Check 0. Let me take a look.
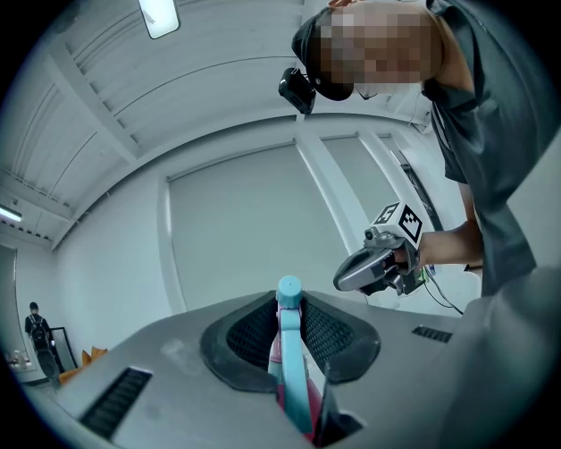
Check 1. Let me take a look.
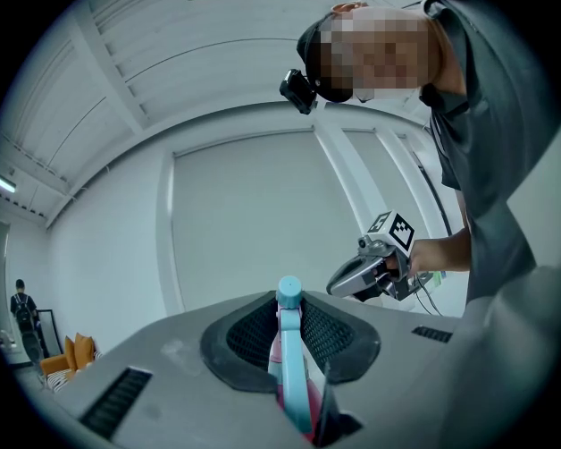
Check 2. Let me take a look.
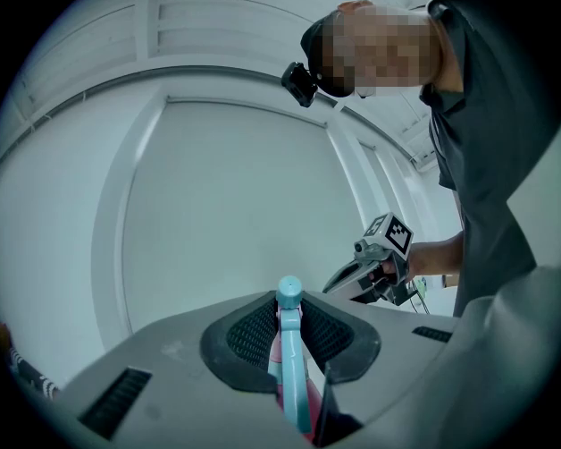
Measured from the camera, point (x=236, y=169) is 72.3 centimetres away.
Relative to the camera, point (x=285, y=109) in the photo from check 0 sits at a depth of 116.6 centimetres.
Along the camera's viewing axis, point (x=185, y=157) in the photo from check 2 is 63.2 centimetres out.
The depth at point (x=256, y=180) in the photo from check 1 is 110.4 centimetres.
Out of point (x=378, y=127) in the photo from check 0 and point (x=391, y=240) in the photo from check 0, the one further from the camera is point (x=378, y=127) in the photo from check 0.
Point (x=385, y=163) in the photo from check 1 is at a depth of 131.5 centimetres.
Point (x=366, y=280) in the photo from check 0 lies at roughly 17.3 centimetres from the camera.
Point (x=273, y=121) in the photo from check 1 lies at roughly 118.0 centimetres from the camera.
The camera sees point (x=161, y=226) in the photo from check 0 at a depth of 98.4 centimetres.
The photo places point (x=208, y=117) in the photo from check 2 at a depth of 76.2 centimetres.
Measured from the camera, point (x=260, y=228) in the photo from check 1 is 99.6 centimetres away.
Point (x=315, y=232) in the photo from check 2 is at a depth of 79.3 centimetres.
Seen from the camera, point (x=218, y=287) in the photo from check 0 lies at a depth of 100.1 centimetres.
